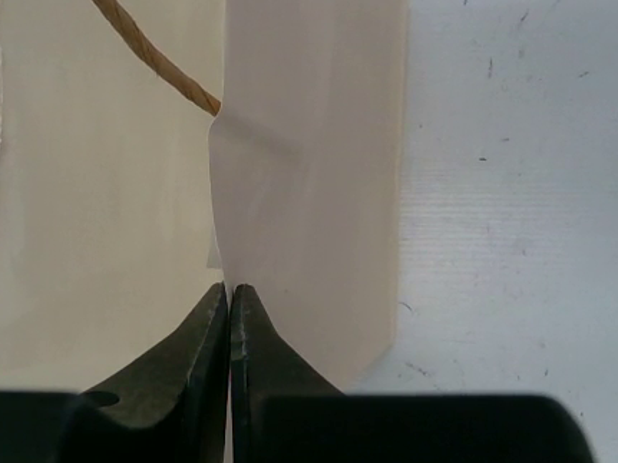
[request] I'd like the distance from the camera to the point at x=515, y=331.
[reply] 41.6 cm
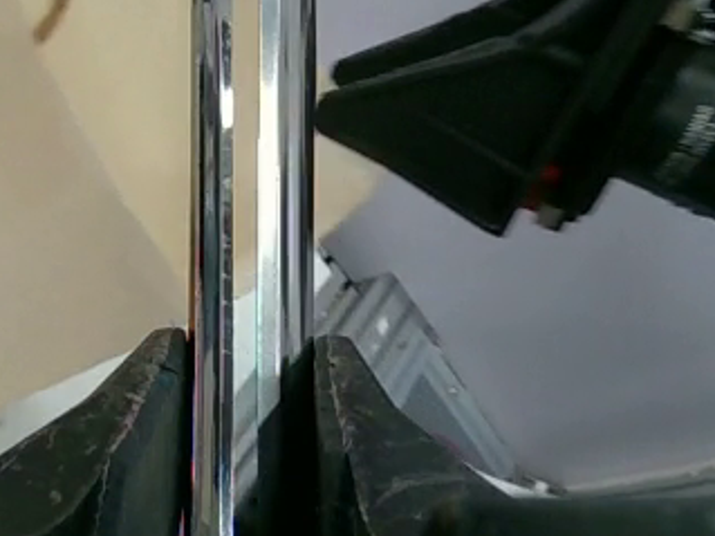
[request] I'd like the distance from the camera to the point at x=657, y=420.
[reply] 81.4 cm
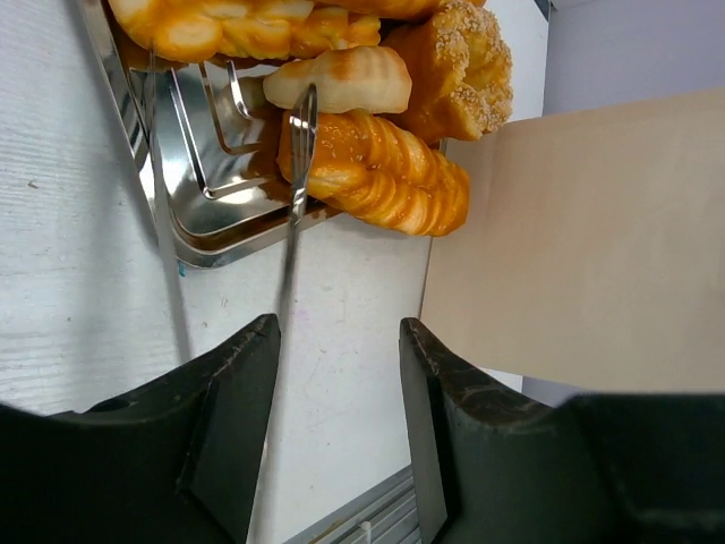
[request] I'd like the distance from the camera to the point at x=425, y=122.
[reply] 39.0 cm
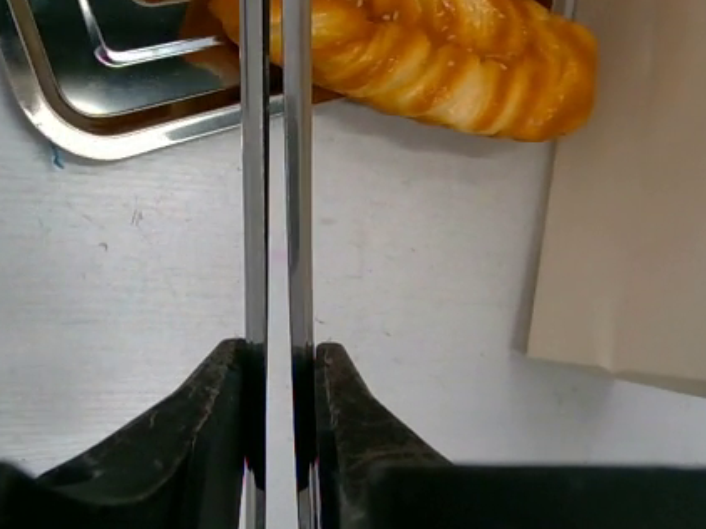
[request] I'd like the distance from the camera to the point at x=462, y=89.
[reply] 33.8 cm
